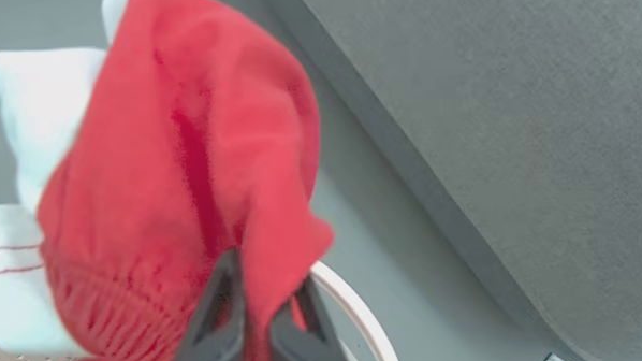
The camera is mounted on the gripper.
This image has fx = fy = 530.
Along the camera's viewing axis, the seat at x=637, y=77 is 31.7 cm out.
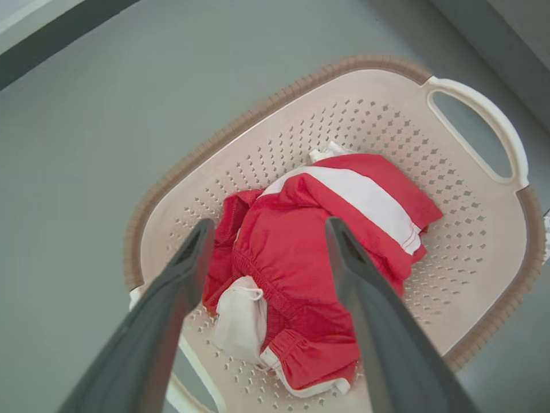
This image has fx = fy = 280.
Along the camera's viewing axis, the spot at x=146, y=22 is 39.5 cm out.
